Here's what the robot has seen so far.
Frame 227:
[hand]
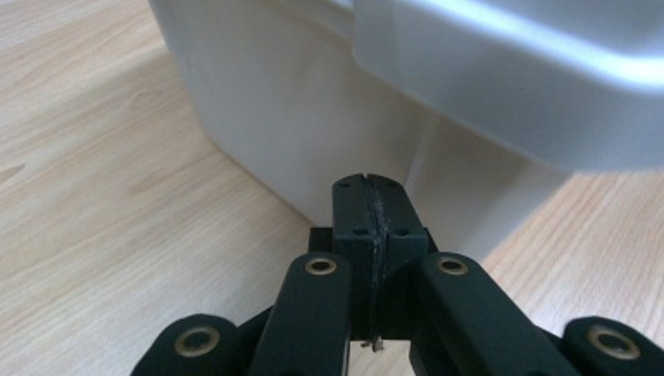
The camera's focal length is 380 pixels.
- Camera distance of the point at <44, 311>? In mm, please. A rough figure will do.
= 157
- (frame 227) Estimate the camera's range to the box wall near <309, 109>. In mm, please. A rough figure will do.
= 110
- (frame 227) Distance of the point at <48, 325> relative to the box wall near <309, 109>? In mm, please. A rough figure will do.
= 145
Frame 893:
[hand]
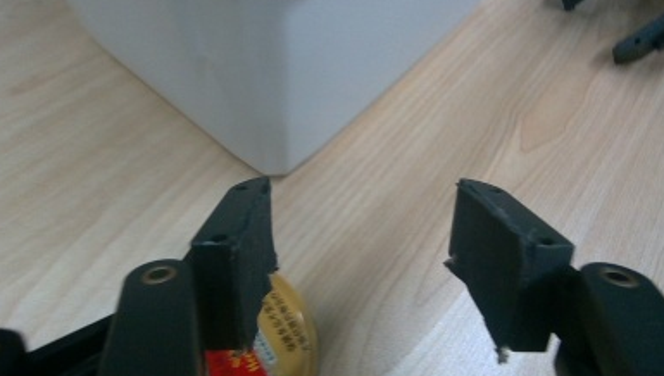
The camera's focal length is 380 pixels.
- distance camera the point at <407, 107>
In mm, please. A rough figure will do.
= 214
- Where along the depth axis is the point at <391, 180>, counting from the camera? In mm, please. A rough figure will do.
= 189
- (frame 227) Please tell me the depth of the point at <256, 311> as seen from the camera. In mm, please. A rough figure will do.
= 161
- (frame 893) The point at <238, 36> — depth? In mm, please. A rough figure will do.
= 106
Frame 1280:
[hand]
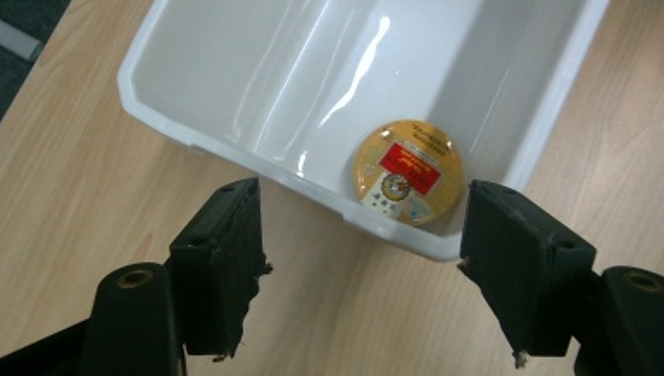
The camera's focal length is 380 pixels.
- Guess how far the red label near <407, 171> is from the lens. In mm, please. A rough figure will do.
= 241
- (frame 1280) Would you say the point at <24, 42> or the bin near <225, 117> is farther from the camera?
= point at <24, 42>
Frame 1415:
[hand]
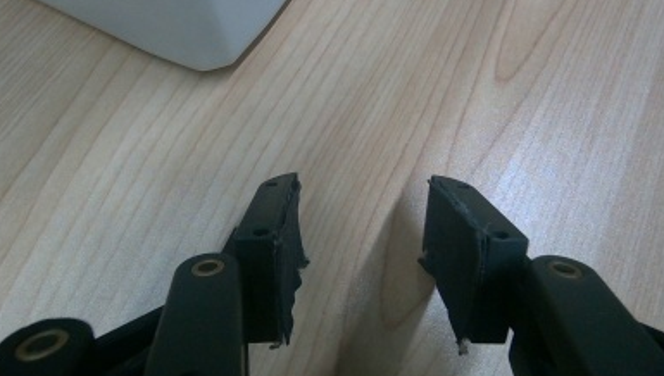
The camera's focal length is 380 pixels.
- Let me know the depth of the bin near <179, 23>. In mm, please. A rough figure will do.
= 101
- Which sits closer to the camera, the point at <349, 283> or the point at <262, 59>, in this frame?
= point at <349, 283>
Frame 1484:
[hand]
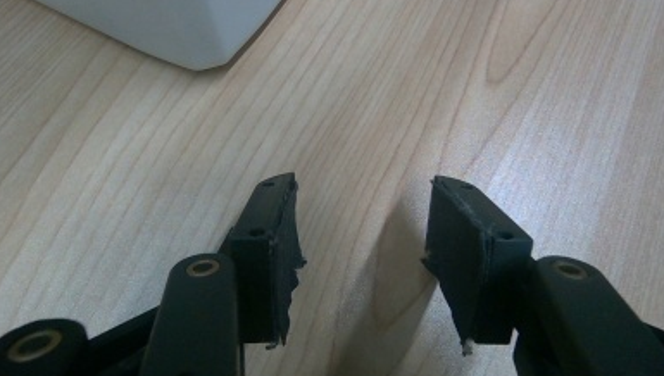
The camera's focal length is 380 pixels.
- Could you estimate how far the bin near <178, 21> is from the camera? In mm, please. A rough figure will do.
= 101
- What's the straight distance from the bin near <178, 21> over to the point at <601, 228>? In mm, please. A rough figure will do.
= 137
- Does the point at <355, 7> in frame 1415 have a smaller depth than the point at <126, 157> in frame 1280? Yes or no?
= Yes
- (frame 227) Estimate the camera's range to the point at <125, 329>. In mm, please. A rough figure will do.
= 154
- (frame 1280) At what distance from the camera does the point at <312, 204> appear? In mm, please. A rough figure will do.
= 276
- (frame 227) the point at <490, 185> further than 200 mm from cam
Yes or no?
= No
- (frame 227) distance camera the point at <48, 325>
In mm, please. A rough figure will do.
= 154
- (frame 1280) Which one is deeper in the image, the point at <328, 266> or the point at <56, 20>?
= point at <56, 20>
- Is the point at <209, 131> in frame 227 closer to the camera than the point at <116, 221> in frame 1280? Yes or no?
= Yes
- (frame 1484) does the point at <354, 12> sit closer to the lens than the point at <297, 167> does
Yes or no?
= No
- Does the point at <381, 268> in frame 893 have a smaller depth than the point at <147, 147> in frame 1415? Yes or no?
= No
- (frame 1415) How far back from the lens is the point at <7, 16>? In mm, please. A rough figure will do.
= 133
